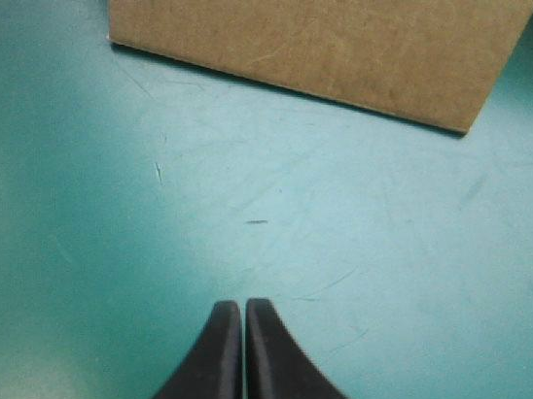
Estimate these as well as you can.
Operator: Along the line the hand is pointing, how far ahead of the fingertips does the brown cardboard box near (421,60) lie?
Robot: Close to 0.122 m.
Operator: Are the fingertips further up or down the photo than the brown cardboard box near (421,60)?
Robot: In the photo, the fingertips appear further down.
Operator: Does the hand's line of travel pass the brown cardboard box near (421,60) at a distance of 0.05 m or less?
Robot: No
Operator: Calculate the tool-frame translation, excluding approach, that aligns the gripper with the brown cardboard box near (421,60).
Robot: Move the gripper 0.080 m to the right and 0.058 m up.
